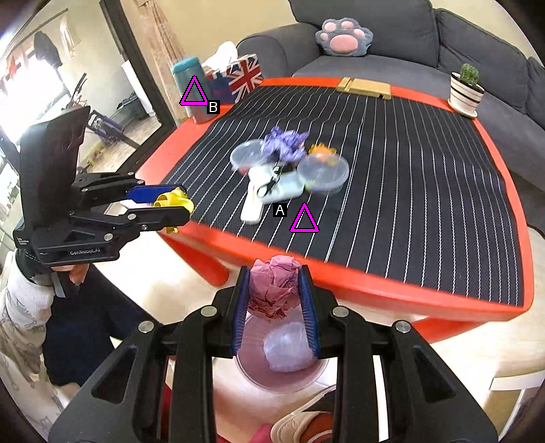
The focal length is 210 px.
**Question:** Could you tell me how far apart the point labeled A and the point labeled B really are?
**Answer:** The point labeled A and the point labeled B sit about 37.2 cm from each other.

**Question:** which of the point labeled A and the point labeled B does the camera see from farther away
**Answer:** Of the pair the point labeled A and the point labeled B, the one farther out is the point labeled B.

